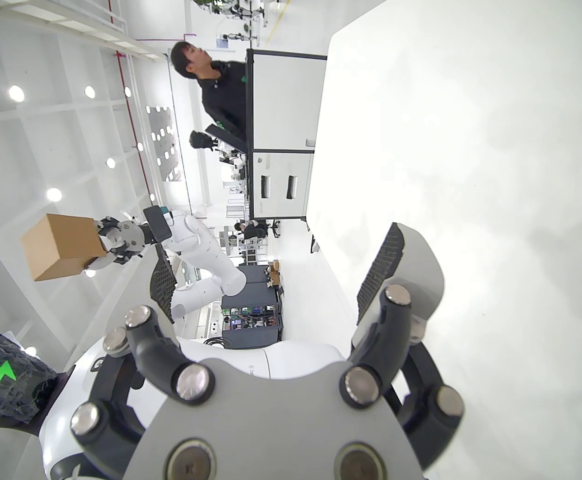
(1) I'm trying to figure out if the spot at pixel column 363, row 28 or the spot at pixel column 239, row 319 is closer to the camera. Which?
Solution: spot at pixel column 363, row 28
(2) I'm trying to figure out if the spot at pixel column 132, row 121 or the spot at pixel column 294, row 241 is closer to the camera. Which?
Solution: spot at pixel column 294, row 241
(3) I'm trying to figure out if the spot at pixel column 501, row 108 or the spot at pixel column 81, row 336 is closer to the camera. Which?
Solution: spot at pixel column 501, row 108
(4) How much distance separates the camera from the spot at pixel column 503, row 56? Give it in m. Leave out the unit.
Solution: 0.20
